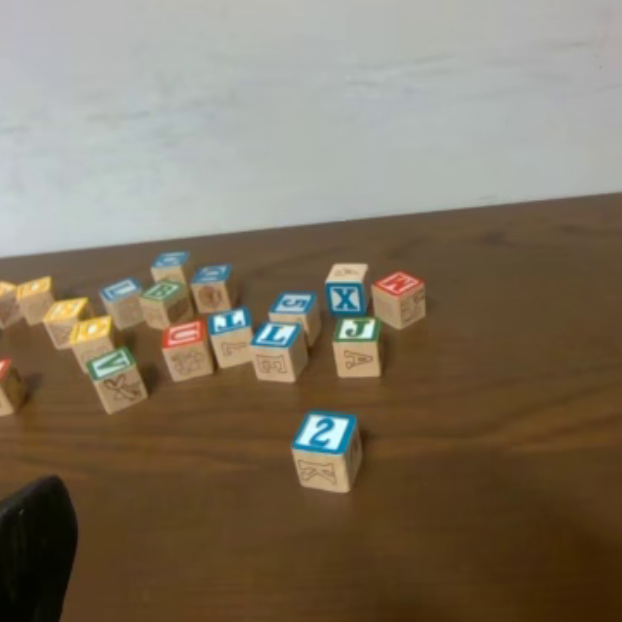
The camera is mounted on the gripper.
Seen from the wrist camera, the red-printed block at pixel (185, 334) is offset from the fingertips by 4 inches to the left.
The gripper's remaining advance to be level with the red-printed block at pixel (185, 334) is 11 inches.
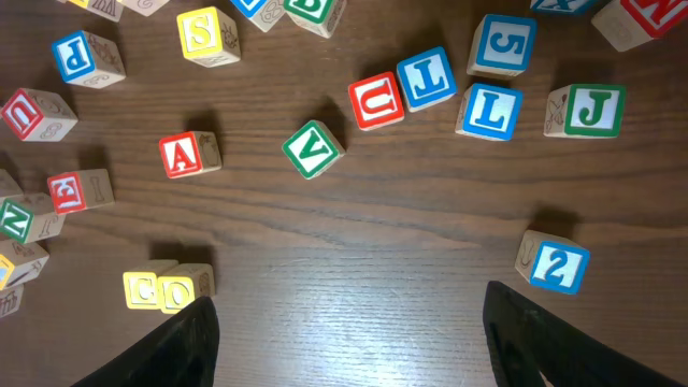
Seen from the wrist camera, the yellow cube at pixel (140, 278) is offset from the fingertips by 6 inches to the left.
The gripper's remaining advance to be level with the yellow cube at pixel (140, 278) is 6 inches.
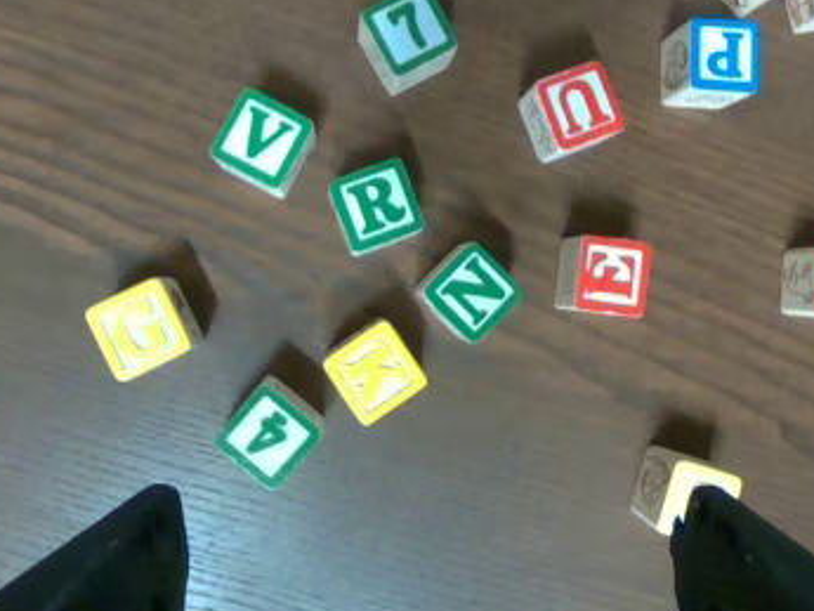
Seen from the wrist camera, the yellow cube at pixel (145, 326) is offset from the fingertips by 4 inches to the left.
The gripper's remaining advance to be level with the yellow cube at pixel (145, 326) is 7 inches.
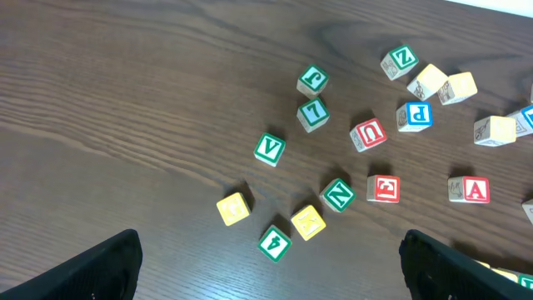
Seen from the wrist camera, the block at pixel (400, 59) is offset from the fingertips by 7 inches to the right.
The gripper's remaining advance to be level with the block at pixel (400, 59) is 12 inches.
